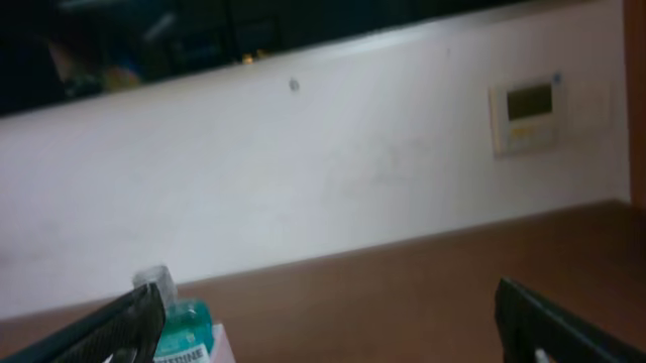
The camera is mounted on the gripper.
**How far must I translate sideways so my jaws align with the teal mouthwash bottle in inches?**
5.1 inches left.

**In the camera's picture, would you move the gripper up or down to point at the teal mouthwash bottle?**
Down.

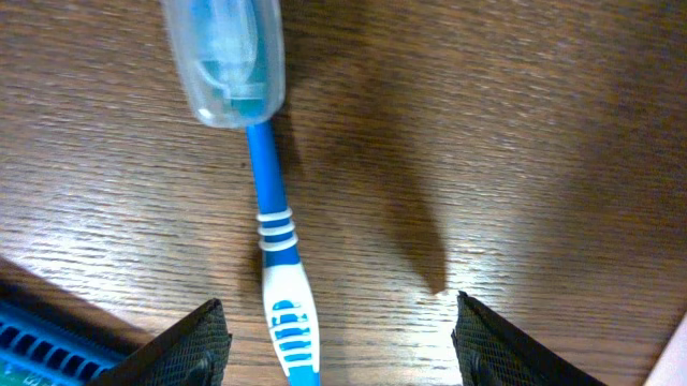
**How far must I translate sideways so my jaws align with the blue-white toothbrush located at (225,31) in inches?**
0.8 inches left.

**In the camera's picture, would you move the gripper up or down to point at the blue-white toothbrush located at (225,31)?**
Up.

